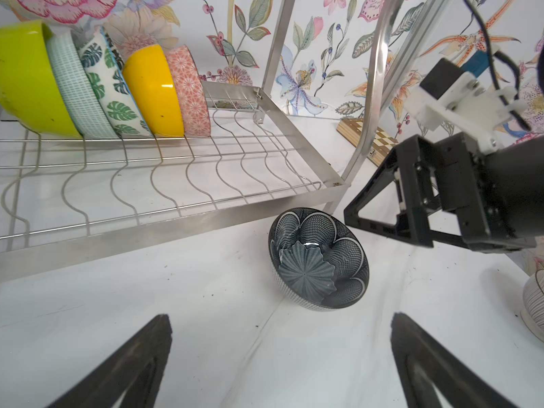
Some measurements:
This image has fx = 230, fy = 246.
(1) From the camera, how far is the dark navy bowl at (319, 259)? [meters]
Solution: 0.29 meters.
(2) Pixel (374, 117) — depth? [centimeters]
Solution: 28 centimeters.
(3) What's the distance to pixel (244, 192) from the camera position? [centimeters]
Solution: 35 centimeters.
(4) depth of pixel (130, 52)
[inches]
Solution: 17 inches.
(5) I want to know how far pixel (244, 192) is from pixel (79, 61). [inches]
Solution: 9 inches.
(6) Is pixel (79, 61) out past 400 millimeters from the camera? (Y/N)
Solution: N.
